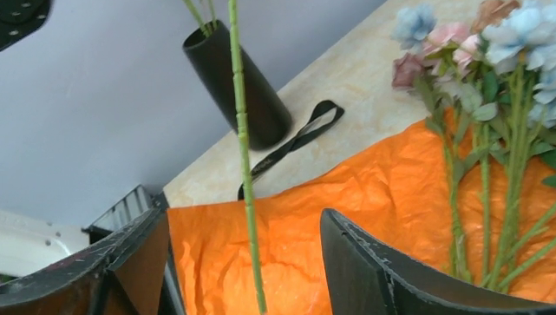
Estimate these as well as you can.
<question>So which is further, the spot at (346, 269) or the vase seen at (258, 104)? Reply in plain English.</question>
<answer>The vase seen at (258, 104) lies farther out.</answer>
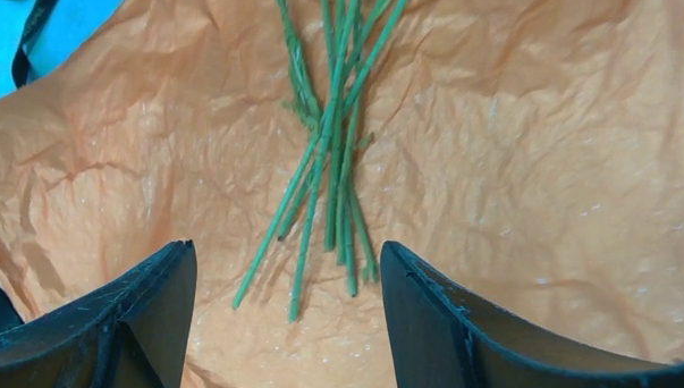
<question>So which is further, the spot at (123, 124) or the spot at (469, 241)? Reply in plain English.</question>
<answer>The spot at (123, 124) lies farther out.</answer>
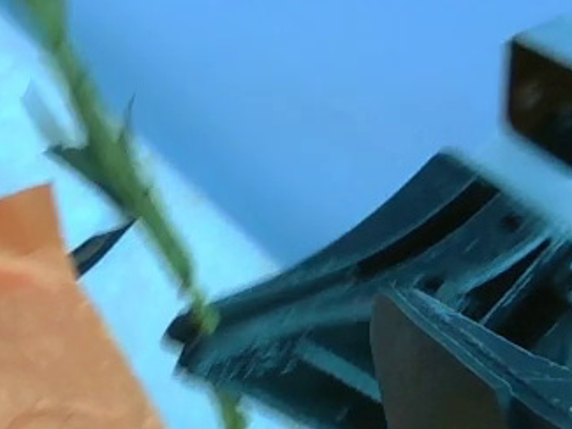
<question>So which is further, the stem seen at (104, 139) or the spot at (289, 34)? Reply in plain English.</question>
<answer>The spot at (289, 34) lies farther out.</answer>
